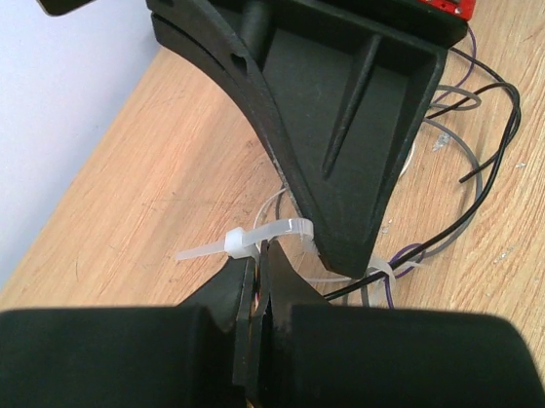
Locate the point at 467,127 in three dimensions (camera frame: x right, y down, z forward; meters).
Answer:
(0.132, -0.052, 0.263)

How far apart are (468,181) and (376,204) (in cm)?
14.0

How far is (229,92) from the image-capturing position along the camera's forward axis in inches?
5.99

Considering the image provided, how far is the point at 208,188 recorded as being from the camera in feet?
1.271

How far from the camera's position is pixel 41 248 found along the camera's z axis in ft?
1.729

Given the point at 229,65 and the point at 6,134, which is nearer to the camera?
the point at 229,65

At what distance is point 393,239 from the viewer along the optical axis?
25.0 cm

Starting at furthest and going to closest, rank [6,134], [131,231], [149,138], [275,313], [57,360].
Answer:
[6,134] > [149,138] > [131,231] > [275,313] > [57,360]

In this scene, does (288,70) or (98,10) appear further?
(98,10)

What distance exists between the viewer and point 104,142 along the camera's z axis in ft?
1.950

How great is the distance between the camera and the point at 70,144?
0.621m

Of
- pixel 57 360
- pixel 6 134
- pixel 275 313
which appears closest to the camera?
pixel 57 360

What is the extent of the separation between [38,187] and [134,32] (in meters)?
0.321

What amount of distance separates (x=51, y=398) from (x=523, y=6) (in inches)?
14.48

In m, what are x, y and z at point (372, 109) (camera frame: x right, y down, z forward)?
(0.035, -0.033, 0.134)

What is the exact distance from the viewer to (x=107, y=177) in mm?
525

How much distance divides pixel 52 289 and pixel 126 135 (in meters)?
0.240

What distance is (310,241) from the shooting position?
0.137 metres

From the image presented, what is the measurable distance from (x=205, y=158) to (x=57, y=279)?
0.245 metres

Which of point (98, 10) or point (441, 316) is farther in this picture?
point (98, 10)

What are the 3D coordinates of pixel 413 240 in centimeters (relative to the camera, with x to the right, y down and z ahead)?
(8.8, 2.3, 24.2)

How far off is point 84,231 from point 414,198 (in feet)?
1.341

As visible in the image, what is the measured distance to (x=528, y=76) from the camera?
257mm
